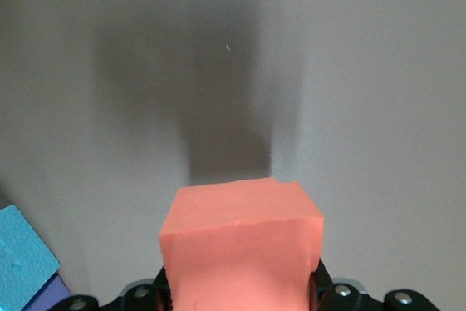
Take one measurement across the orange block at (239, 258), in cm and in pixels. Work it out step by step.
Real size ~ 6.0 cm
Endpoints: (163, 258), (319, 258)
Size in the image = 319 - 163 = 156 px
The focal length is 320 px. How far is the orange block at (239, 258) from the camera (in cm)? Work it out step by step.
Distance = focal length * real size / size in the image = 320 * 6.0 / 156 = 12.3 cm
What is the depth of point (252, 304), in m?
0.126
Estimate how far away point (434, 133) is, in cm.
26.3
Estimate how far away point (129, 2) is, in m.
0.215
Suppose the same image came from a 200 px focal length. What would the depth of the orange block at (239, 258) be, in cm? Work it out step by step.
Distance = focal length * real size / size in the image = 200 * 6.0 / 156 = 7.7 cm
